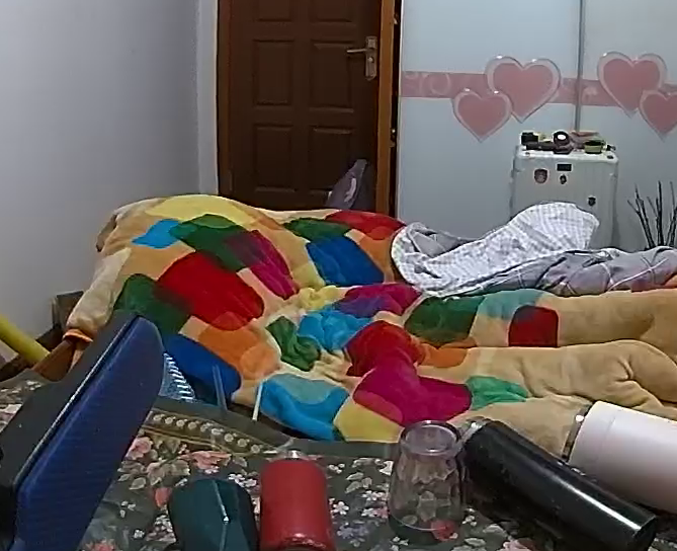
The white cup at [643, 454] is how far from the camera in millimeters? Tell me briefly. That's 488 millimeters.
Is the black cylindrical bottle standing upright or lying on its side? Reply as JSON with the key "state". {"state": "lying on its side"}
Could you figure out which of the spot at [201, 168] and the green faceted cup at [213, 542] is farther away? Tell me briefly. The spot at [201, 168] is further away.
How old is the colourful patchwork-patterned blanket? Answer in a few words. Can't tell from the photo.
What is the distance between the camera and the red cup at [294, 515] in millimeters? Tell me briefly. 488 millimeters or so.
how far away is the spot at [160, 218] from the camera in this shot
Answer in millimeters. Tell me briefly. It's about 1200 millimeters away.
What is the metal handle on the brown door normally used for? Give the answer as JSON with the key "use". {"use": "opening and closing the door"}
